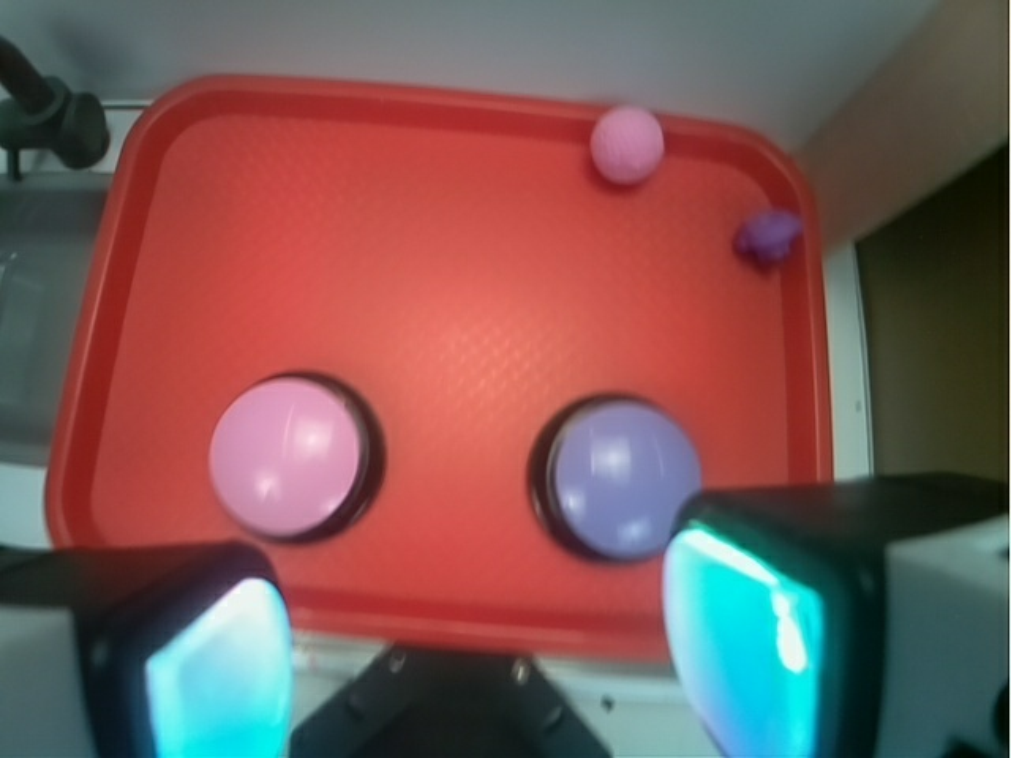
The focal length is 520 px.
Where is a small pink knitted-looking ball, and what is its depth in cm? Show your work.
Position in the image: (626, 142)
Edge pixels: (627, 106), (627, 183)
Span in the image = 183 - 106 = 77 px
Real span ≈ 4.2 cm
Depth = focal length * real span / span in the image = 520 * 4.2 / 77 = 28.4 cm
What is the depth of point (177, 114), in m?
0.30
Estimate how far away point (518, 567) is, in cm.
27.0
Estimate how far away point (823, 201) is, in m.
0.30
